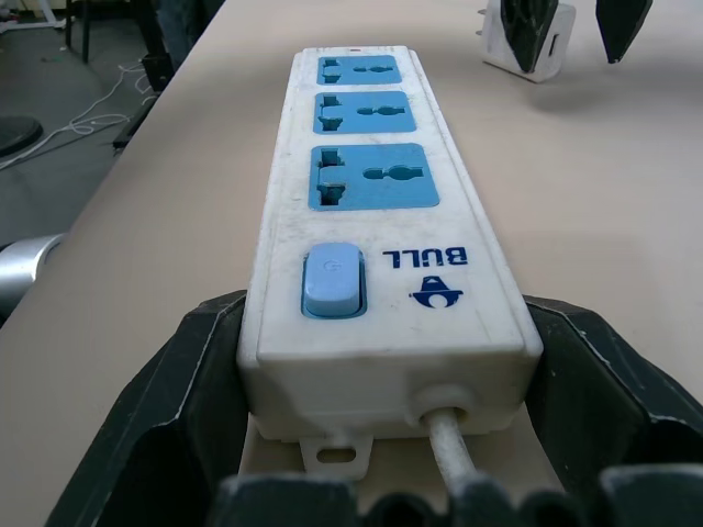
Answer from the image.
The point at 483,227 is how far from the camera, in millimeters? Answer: 102 mm
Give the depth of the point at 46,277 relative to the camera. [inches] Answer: 5.9 in
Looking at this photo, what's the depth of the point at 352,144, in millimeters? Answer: 136 mm
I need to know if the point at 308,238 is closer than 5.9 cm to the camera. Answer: No
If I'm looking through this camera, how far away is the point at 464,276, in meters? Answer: 0.089 m
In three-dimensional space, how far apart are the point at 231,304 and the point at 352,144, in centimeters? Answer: 7.3 cm
